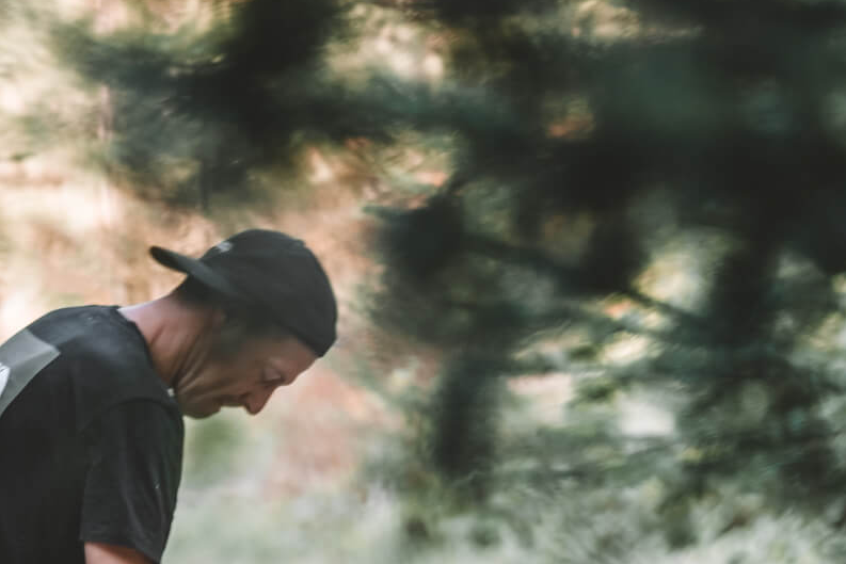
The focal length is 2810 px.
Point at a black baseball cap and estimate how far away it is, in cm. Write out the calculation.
Position in the image: (267, 280)
Endpoints: (152, 245), (334, 312)
Apparent size = √((334 − 152)² + (312 − 245)²) = 194 px
Real size ≈ 27.0 cm
Distance = focal length × real size / apparent size = 2810 × 27.0 / 194 = 391.1 cm
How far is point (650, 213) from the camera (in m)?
3.830
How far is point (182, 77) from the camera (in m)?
3.678
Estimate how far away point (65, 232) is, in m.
3.690
